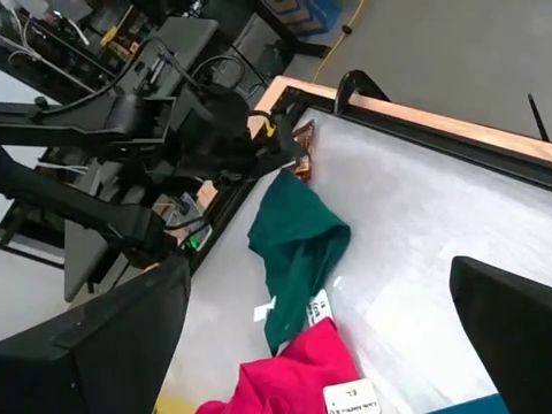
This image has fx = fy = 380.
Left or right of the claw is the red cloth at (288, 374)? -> Left
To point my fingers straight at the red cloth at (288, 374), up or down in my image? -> Down
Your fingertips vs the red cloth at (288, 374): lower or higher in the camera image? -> Higher
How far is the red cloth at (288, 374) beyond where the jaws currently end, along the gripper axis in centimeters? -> About 22.6 centimeters
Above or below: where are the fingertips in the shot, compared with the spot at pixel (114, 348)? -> Above
